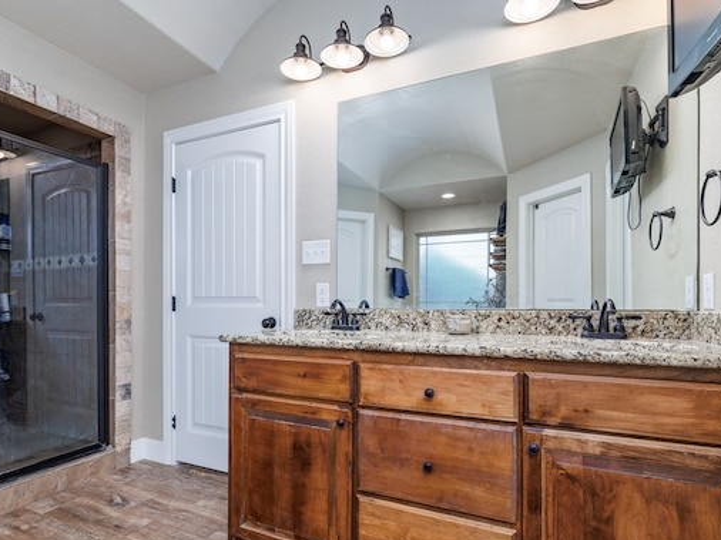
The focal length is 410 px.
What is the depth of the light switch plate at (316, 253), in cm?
223.2
